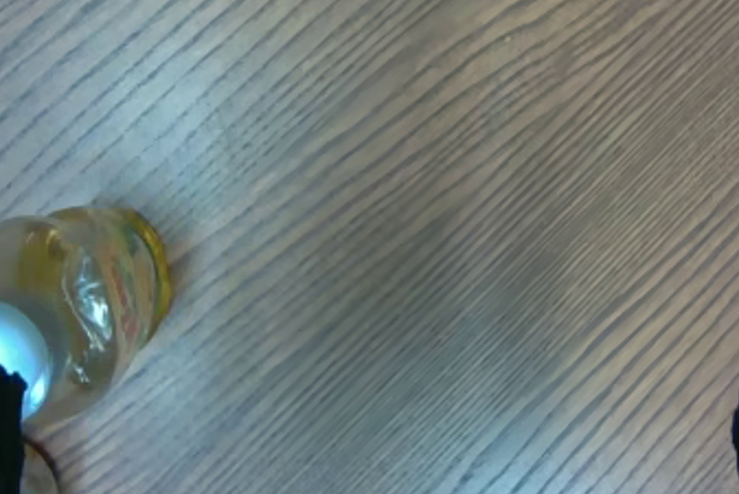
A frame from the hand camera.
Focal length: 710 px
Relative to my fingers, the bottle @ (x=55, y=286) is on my left.
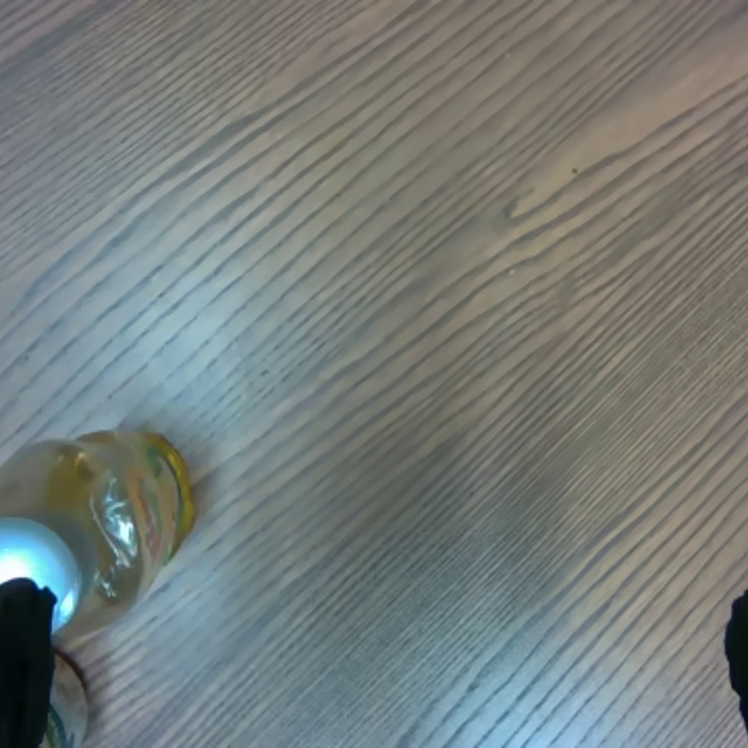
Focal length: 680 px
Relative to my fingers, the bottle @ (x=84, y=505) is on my left.
